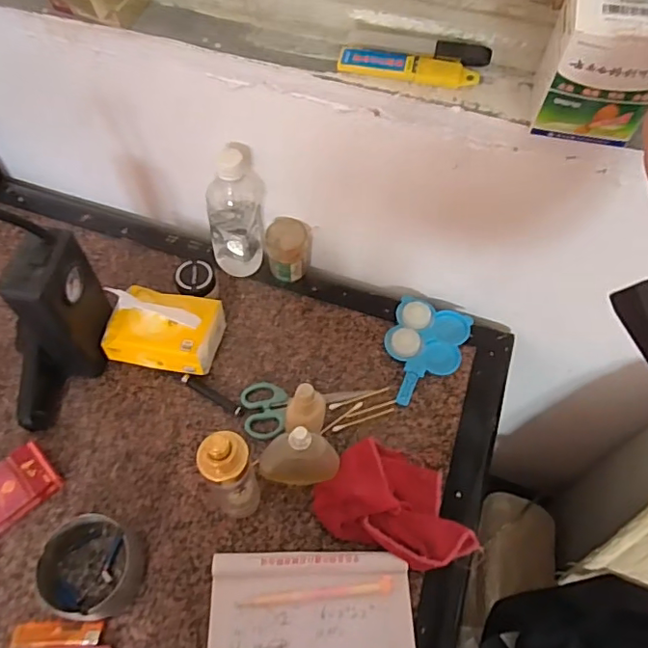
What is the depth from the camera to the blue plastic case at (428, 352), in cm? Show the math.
Edge pixels: (431, 304), (399, 405)
True span parallel to the image plane ≈ 12.9 cm
Span in pixels = √((431 - 399)² + (405 - 304)²) = 106 px
Focal length ≈ 540 px
Depth = focal length × true span / span in pixels = 540 × 12.9 / 106 = 65.7 cm
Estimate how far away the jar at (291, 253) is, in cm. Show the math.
Edge pixels: (287, 216), (287, 283)
True span parallel to the image plane ≈ 8.7 cm
Span in pixels = 283 - 216 = 67 px
Depth = focal length × true span / span in pixels = 540 × 8.7 / 67 = 70.1 cm
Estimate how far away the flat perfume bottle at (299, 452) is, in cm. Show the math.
Edge pixels: (259, 457), (339, 457)
True span parallel to the image plane ≈ 7.9 cm
Span in pixels = 339 - 259 = 80 px
Depth = focal length × true span / span in pixels = 540 × 7.9 / 80 = 53.3 cm
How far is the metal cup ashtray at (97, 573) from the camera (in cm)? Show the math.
Edge pixels: (36, 566), (145, 566)
True span parallel to the image plane ≈ 10.4 cm
Span in pixels = 145 - 36 = 109 px
Depth = focal length × true span / span in pixels = 540 × 10.4 / 109 = 51.5 cm
